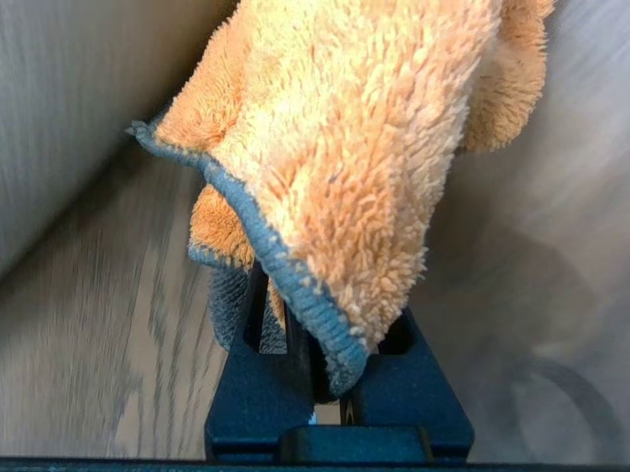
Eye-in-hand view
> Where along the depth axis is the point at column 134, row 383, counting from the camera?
240 mm
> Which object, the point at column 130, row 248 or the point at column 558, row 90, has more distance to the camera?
the point at column 130, row 248
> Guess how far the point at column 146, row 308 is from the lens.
215 mm
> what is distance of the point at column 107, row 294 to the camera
222 mm
